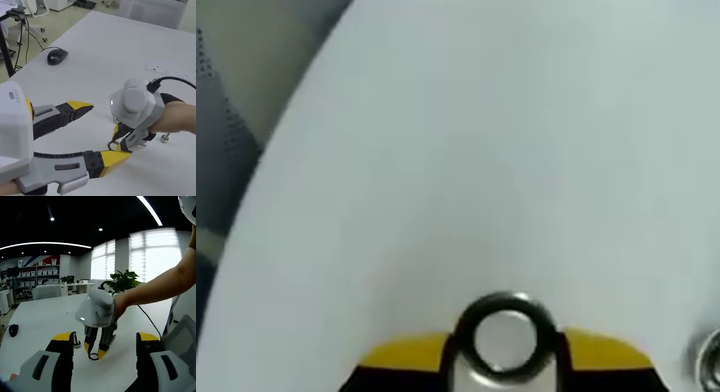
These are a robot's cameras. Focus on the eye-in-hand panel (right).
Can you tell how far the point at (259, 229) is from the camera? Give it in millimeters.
168 mm
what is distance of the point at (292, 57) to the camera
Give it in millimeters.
200 mm
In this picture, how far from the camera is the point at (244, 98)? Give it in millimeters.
187 mm
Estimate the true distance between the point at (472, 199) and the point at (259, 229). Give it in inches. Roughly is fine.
4 in
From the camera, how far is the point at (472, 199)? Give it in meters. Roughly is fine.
0.16 m
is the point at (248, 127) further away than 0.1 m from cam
yes
